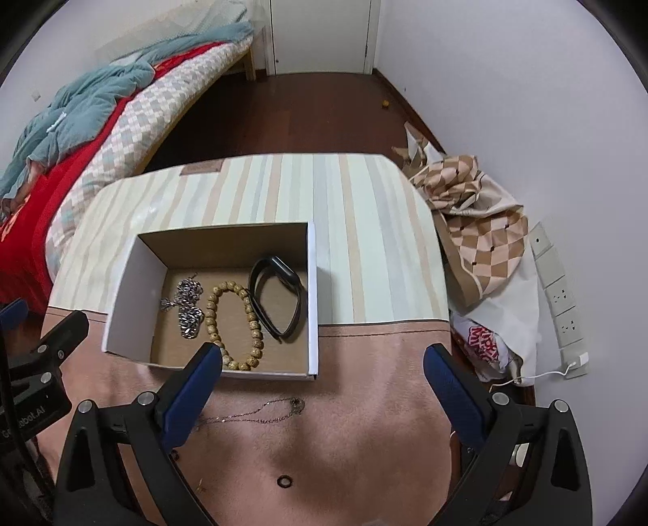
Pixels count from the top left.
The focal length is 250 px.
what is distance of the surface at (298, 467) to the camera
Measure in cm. about 17 centimetres
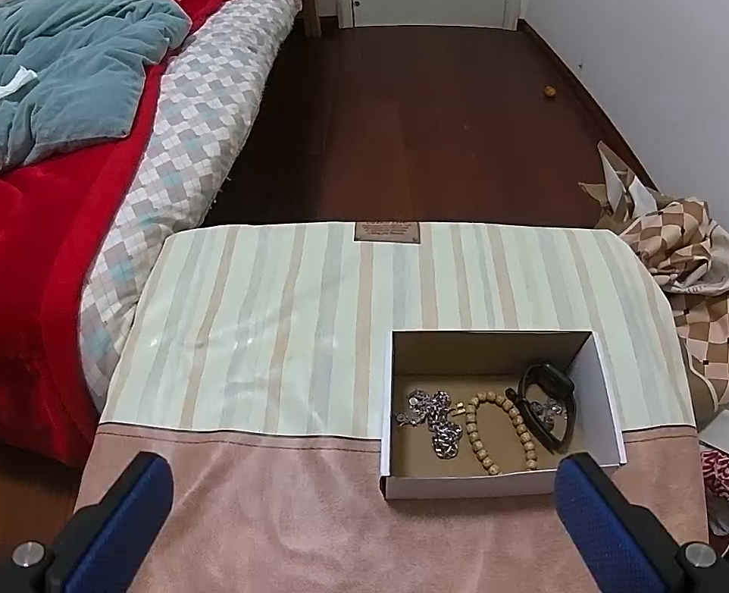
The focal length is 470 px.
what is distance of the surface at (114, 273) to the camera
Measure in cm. about 48 centimetres
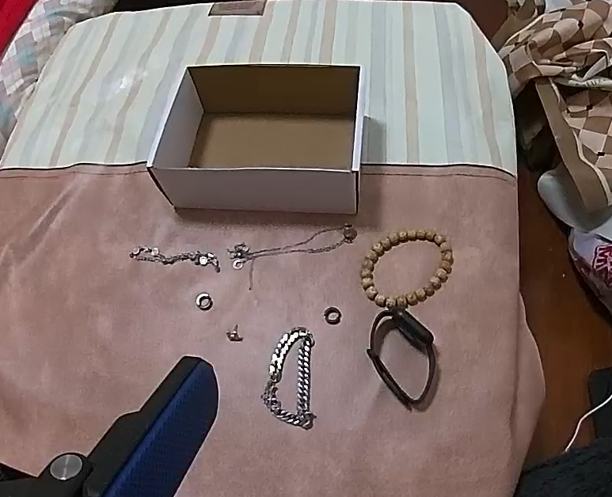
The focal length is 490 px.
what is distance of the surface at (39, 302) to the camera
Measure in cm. about 43 centimetres
